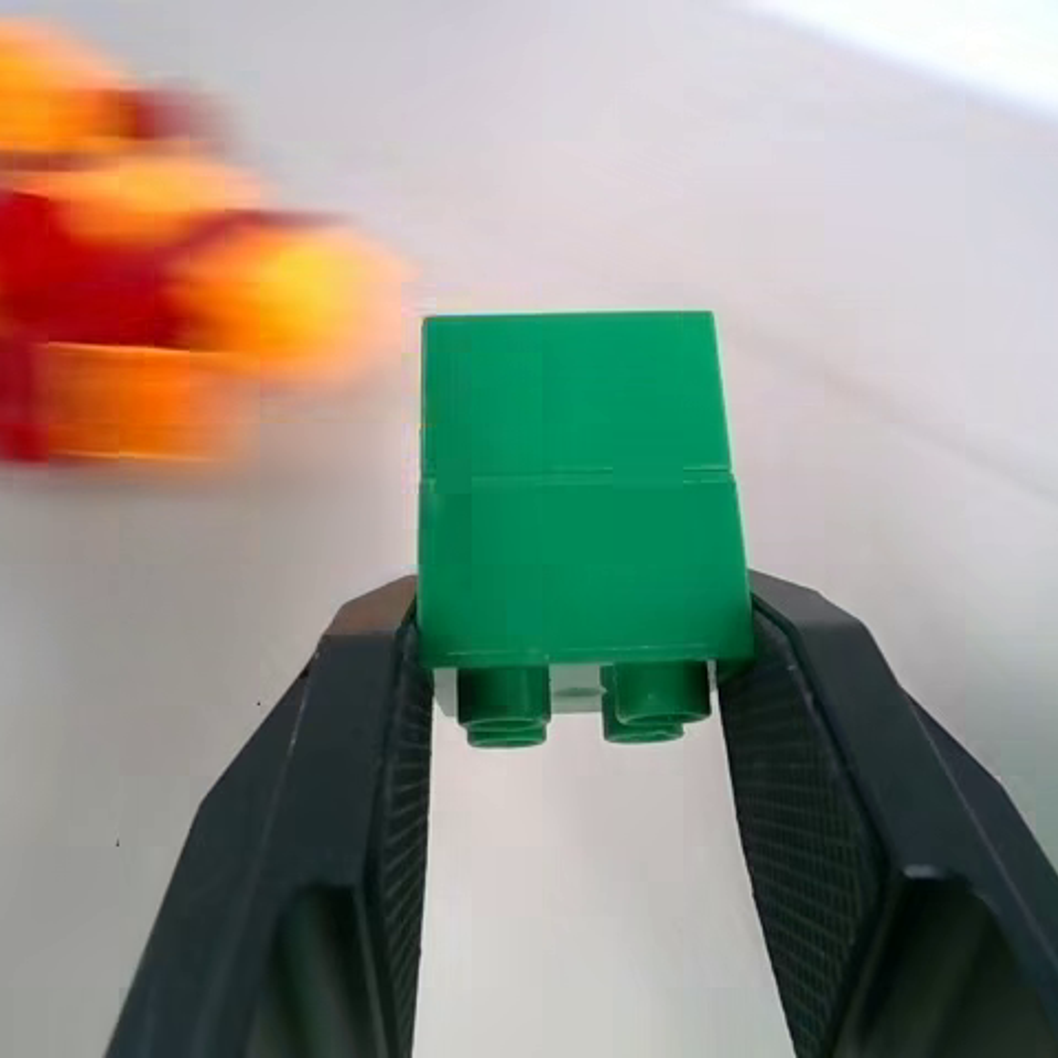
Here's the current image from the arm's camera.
A gripper closing on the green block needs an opening of about 3 cm.
